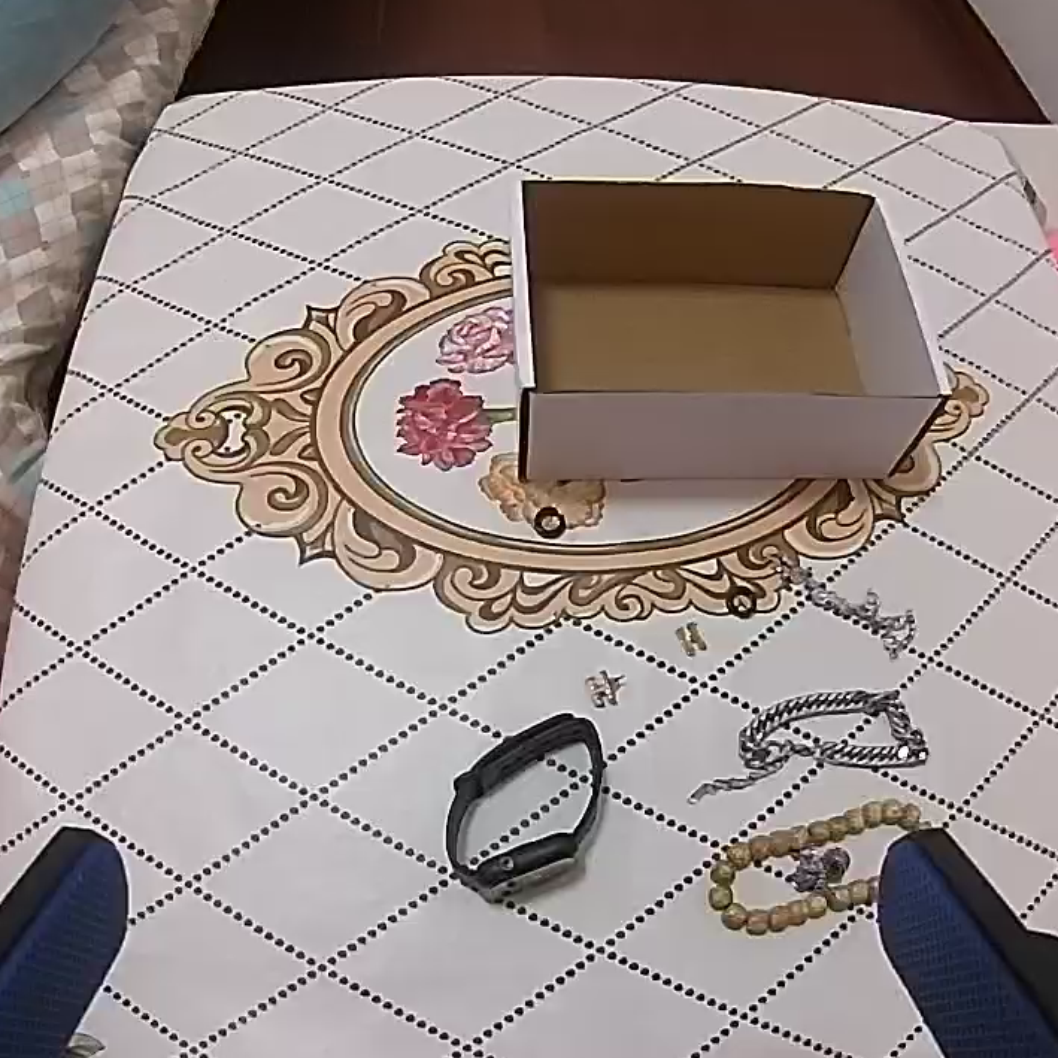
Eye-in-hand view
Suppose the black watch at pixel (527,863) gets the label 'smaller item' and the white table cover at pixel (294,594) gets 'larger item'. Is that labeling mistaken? No
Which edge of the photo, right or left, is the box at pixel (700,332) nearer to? Right
